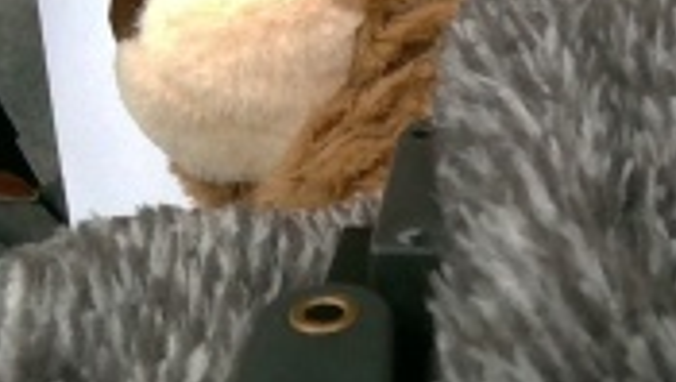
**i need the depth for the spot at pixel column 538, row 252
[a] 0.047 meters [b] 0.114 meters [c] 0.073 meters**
c

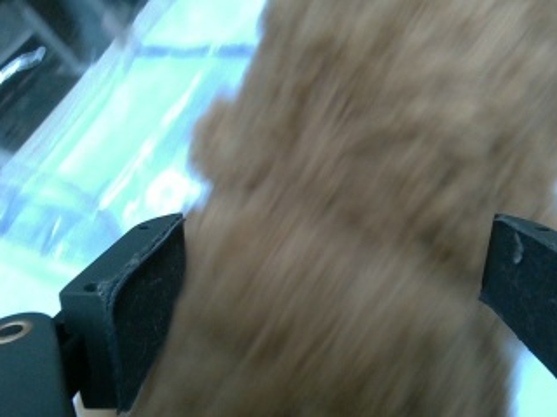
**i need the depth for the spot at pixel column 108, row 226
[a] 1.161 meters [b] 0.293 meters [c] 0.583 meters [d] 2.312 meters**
b

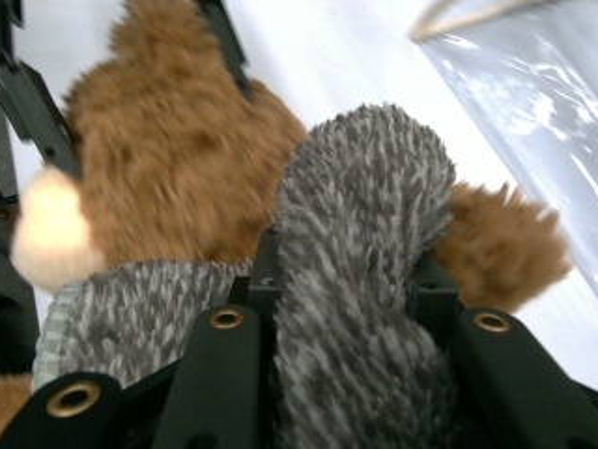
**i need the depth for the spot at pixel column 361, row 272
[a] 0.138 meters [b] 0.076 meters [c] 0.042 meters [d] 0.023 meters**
b

